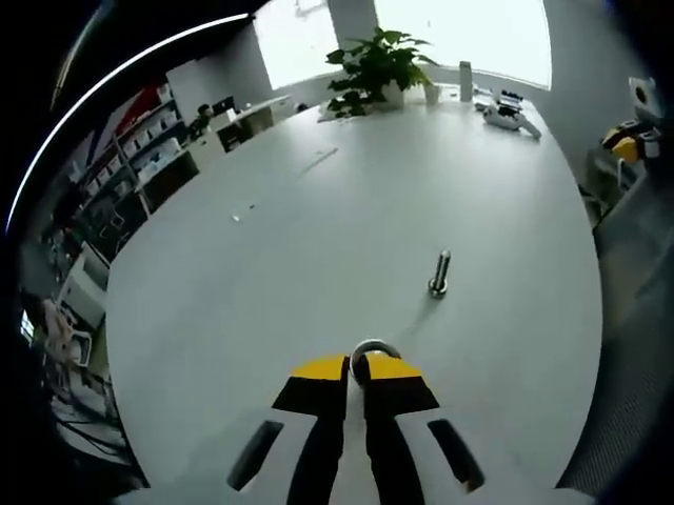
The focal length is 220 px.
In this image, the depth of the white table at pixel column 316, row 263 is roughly 271 mm.
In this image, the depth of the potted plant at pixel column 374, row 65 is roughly 583 mm.
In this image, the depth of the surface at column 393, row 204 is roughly 319 mm.
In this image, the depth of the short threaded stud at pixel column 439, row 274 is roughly 187 mm.
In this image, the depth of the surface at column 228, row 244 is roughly 337 mm.
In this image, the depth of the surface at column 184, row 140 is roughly 2132 mm.
